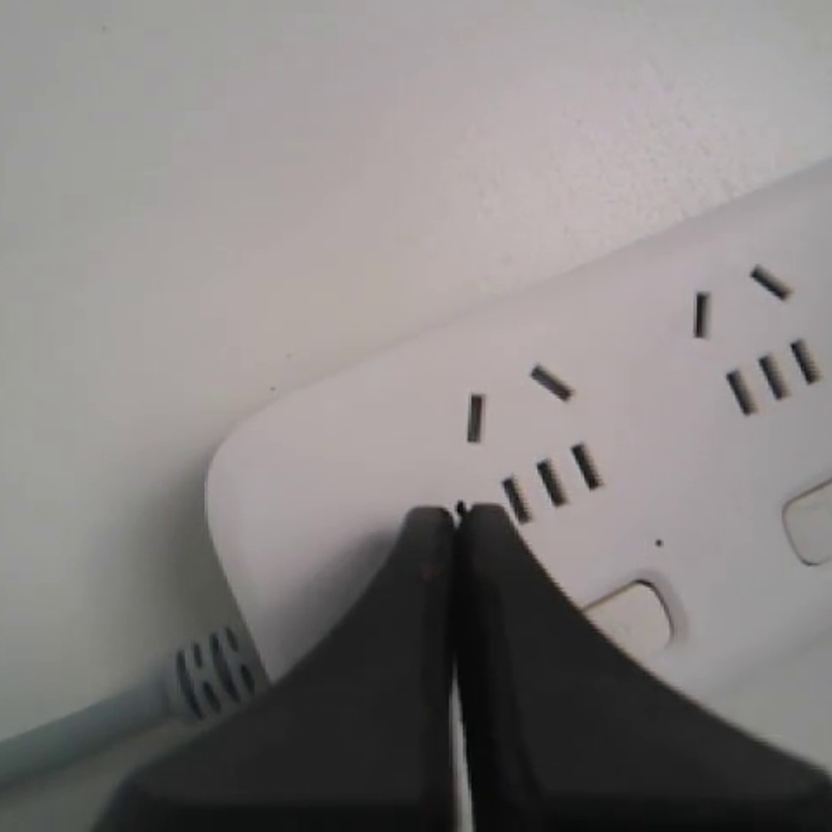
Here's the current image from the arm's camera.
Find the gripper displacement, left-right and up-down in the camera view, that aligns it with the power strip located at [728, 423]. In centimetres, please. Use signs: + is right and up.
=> (+4.5, +1.5)
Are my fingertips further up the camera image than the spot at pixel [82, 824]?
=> yes
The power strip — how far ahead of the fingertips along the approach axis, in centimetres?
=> 2.8
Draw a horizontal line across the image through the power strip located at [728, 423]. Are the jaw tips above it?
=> no
